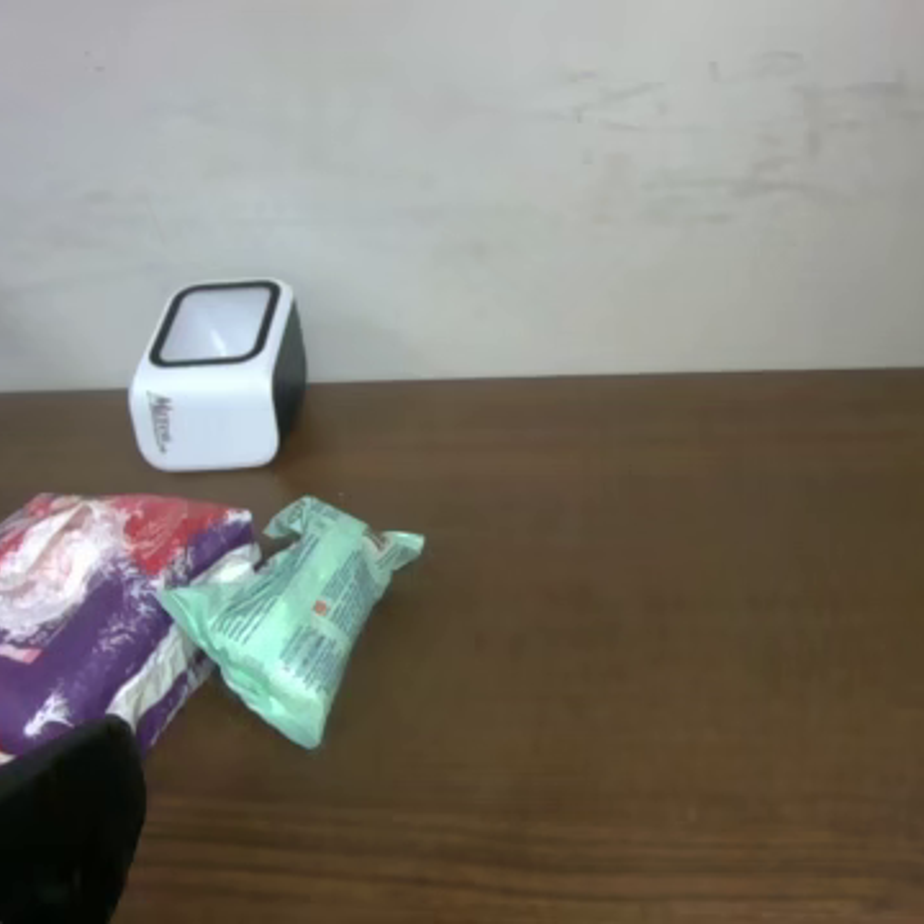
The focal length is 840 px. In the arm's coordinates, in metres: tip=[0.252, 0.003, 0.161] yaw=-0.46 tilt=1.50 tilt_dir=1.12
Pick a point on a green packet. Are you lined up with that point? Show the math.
Green packet: pixel (275, 624)
Where the gripper would land if lowered straight down: below the picture
Error right in the picture ≈ -0.118 m
Error up in the picture ≈ 0.191 m
Picture right, in the arm's axes = (cos(yaw), sin(yaw)) = (cos(-0.46), sin(-0.46)) = (0.896, -0.444)
Picture up, in the arm's axes = (-sin(yaw), cos(yaw)) = (0.444, 0.896)
Move = error right * picture right + error up * picture up = -0.118 * (0.896, -0.444) + 0.191 * (0.444, 0.896) = (-0.021, 0.224) m
New position = tip + move = (0.252, 0.003) + (-0.021, 0.224) = (0.231, 0.227) m
Distance to move = sqrt((-0.021)^2 + 0.224^2) = 0.225 m
Lined up (within 0.02 m)? 0.225 >= 0.02, so no
